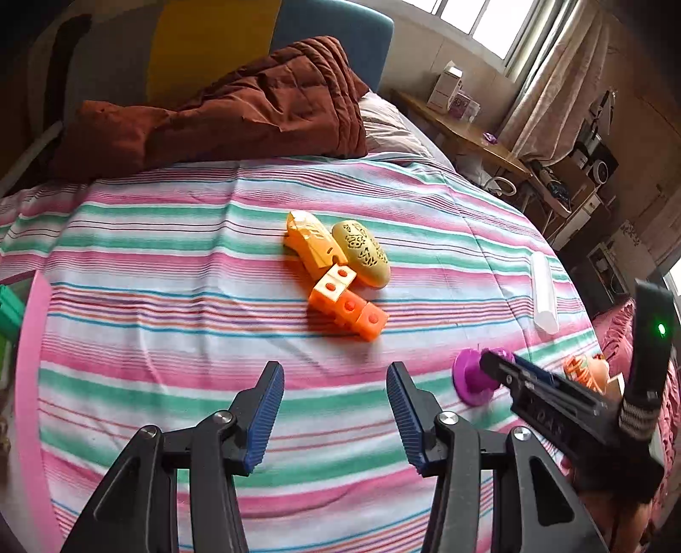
**Question:** Using depth, how far is the spot at pixel (553,330) from the spot at pixel (340,183)? Round it.
**Answer:** 36 centimetres.

**Question:** Say whether the spot at pixel (234,200) is located less than 40 centimetres from the camera that shot this. Reply YES or NO.
**Answer:** YES.

**Question:** Checking: how far is the spot at pixel (535,152) from the spot at pixel (286,96)? Round it.
**Answer:** 156 centimetres.

**Question:** How far back from the lens is the spot at pixel (535,152)? Round it.
**Answer:** 103 centimetres.

